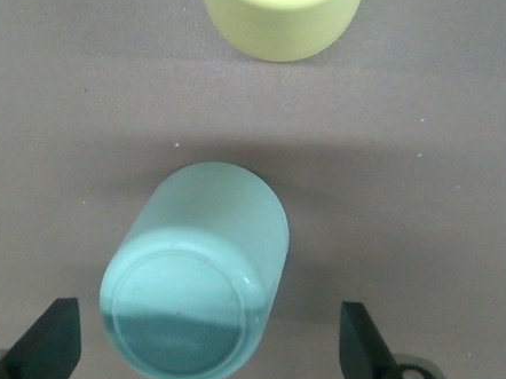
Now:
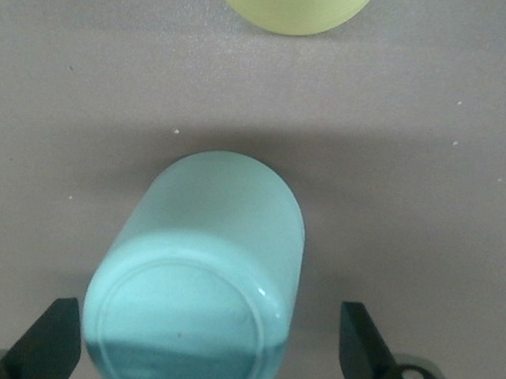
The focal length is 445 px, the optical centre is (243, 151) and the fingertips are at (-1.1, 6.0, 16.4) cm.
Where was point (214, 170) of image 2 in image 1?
[210, 177]
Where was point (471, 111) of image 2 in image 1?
[432, 127]
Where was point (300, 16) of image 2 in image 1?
[281, 49]
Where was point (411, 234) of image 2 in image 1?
[384, 233]
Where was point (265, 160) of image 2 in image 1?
[253, 170]
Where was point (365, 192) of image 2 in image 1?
[342, 197]
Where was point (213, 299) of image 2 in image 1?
[205, 283]
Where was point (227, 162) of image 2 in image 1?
[220, 171]
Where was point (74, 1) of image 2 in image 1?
[89, 32]
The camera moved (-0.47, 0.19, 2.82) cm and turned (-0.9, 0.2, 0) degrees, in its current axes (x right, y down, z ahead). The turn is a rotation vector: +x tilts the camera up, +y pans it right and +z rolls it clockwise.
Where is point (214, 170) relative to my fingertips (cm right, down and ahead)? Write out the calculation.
In image 1: (210, 177)
Lens distortion: small
Corrected for the turn = (210, 177) rotated by (0.9, -0.2, 0) degrees = (208, 170)
Shift in x = 208 - 214 = -6 px, too small to triangulate
Depth by eye ~ 16.7 cm
Right of the camera = (x - centre x) * depth / focal length = (214 - 243) * 16.7 / 445 = -1.1 cm
Down from the camera = (y - centre y) * depth / focal length = (170 - 151) * 16.7 / 445 = 0.7 cm
Offset = (right, down, depth) - fingertips = (-1.1, 0.7, 16.7) - (-1.1, 6.0, 16.4) = (0.0, -5.3, 0.3) cm
Between the fingers? no
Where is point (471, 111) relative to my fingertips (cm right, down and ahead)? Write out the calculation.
In image 1: (432, 127)
Lens distortion: small
Corrected for the turn = (432, 127) rotated by (0.9, -0.2, 0) degrees = (430, 120)
Shift in x = 430 - 471 = -41 px
Pixels from centre = 430 - 243 = 187 px
Depth = (focal length * move right - pixels from centre * move ahead) / shift = (445 * (-0.47) - 187 * 2.82) / (-41) = (-209.15 - 527.34) / (-41) = -736.49 / (-41) = 18.0 cm
Right of the camera = (x - centre x) * depth / focal length = (471 - 243) * 18.0 / 445 = 9.2 cm
Down from the camera = (y - centre y) * depth / focal length = (111 - 151) * 18.0 / 445 = -1.6 cm
Offset = (right, down, depth) - fingertips = (9.2, -1.6, 18.0) - (-1.1, 6.0, 16.4) = (10.3, -7.6, 1.6) cm
Between the fingers? no
